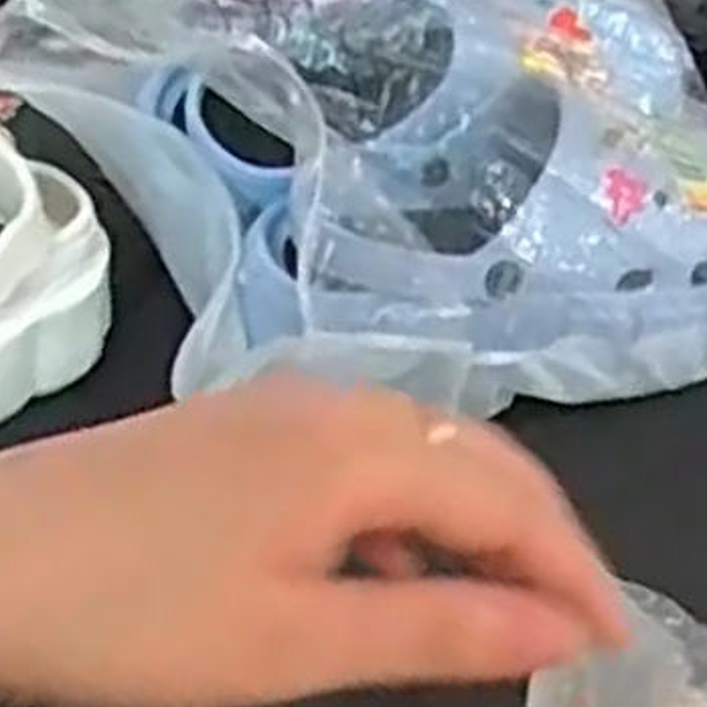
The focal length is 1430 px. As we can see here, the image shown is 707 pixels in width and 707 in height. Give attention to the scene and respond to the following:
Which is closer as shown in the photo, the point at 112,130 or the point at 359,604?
the point at 359,604

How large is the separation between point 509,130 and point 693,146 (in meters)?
0.10

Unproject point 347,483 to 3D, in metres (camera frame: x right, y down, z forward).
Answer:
(-0.001, 0.024, 0.271)

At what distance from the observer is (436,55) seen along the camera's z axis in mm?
600

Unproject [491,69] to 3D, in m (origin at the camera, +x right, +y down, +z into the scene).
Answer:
(0.059, -0.121, 0.606)

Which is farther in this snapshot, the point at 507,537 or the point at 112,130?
the point at 112,130

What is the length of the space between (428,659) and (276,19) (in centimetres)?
35.7

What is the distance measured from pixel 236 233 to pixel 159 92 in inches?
3.59

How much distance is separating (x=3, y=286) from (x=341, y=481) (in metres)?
0.31

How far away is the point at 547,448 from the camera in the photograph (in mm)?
589

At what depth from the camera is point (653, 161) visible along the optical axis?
1.955ft

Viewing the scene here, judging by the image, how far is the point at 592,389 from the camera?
58.8 cm

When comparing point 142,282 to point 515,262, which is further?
point 142,282

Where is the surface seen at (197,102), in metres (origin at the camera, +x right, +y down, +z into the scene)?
(-0.068, -0.110, 0.635)

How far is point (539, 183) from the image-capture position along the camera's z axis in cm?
56.8

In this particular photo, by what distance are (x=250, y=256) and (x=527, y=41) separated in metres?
0.16

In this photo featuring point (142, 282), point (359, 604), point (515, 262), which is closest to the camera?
point (359, 604)

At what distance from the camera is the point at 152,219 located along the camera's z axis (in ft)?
2.15

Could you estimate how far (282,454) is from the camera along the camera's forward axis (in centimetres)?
26.5

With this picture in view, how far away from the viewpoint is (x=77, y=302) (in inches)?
23.14

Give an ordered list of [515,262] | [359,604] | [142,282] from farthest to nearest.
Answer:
[142,282], [515,262], [359,604]

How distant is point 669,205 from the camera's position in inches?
23.31

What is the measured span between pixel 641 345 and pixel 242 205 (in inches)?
7.14
